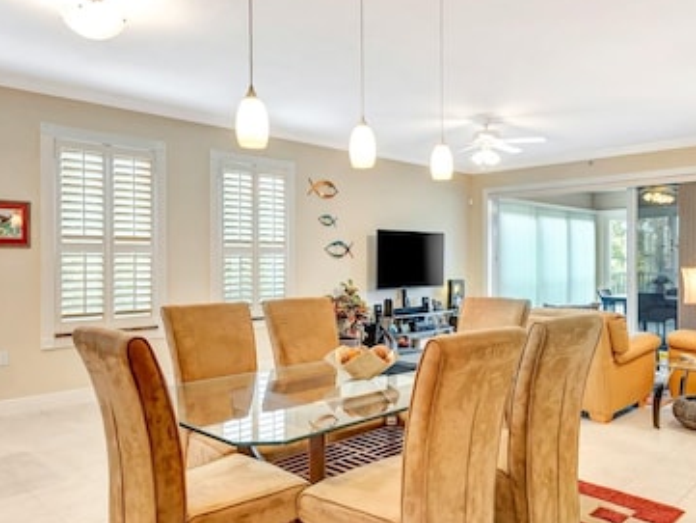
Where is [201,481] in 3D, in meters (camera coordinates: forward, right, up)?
(2.13, -0.51, -0.78)

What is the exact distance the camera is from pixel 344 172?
723 cm

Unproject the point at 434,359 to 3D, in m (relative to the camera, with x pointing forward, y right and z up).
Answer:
(1.57, 0.24, -0.27)

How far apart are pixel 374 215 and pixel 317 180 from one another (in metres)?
0.99

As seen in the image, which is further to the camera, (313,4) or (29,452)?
(29,452)

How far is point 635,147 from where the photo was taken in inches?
270

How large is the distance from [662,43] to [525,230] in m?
5.71

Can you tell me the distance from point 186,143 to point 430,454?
495 cm

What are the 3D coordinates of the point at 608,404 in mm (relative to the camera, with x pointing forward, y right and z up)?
(4253, 1970, -1077)

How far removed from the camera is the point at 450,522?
1.71 m

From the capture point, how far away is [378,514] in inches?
69.2

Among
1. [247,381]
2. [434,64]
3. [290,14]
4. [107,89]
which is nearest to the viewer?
[247,381]

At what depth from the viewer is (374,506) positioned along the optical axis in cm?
181

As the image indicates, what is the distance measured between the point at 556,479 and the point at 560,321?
2.12 ft

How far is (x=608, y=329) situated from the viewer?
4.19m

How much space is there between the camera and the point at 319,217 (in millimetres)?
6960

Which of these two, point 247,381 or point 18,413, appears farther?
point 18,413

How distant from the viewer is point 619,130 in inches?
241

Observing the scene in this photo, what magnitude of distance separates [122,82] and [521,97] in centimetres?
326

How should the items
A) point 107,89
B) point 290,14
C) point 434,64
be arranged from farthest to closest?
point 107,89 > point 434,64 > point 290,14

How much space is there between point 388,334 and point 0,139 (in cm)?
418

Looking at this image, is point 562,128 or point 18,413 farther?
point 562,128

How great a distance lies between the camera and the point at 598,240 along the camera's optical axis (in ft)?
34.7
